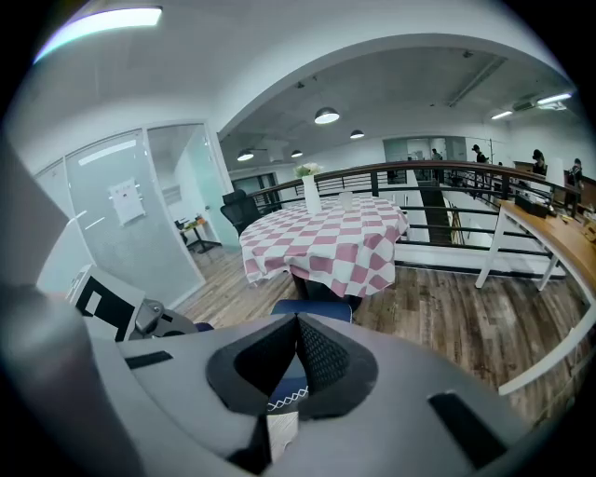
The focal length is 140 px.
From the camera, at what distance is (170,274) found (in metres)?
1.46

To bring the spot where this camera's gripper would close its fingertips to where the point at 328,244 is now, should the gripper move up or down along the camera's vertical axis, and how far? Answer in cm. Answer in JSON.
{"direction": "up", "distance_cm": 4.6}

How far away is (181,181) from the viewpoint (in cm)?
273.8

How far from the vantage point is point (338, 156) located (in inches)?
199.95

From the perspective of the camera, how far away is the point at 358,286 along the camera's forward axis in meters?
0.50

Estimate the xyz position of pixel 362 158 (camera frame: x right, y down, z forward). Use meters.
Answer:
(2.494, -3.247, 4.731)

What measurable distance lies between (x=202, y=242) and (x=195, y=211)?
0.80m

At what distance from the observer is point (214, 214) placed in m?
2.50

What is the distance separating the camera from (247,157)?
374.0cm

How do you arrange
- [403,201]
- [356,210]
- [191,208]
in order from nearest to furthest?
1. [356,210]
2. [191,208]
3. [403,201]

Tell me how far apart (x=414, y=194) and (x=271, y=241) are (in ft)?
15.62

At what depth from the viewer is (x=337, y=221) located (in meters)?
0.66

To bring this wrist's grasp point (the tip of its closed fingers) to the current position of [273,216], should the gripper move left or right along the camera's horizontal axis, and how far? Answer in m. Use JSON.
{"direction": "left", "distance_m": 0.187}

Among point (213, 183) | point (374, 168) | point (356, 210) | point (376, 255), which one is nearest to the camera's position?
point (376, 255)

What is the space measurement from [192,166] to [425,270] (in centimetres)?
391.7

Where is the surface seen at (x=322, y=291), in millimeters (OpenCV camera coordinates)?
(218, 437, 1219)

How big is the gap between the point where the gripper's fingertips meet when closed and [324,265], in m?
0.38

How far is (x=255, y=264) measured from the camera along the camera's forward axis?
0.60 meters

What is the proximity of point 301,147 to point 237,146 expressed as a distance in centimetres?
246.8

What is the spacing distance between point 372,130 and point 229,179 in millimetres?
4928

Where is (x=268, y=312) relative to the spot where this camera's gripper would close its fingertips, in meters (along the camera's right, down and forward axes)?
(-0.263, 0.583, 1.083)

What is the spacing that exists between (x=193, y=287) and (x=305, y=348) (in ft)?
7.57

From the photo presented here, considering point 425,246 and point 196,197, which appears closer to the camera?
point 425,246

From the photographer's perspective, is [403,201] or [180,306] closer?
[180,306]

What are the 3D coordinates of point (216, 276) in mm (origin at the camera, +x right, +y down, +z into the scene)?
(-1282, 529, 2001)

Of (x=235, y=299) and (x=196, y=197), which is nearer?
(x=235, y=299)

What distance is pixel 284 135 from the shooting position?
4.27m
